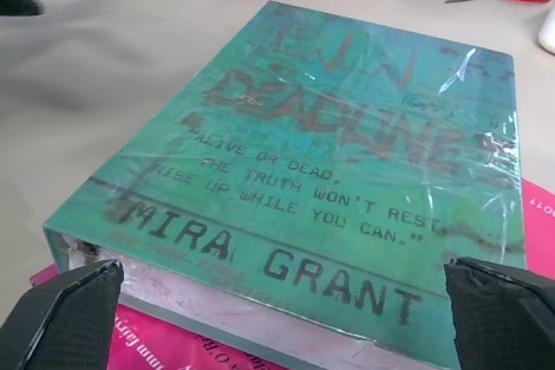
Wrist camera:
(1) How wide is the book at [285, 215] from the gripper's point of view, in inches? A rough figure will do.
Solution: The real width of the book at [285, 215] is roughly 6 in.
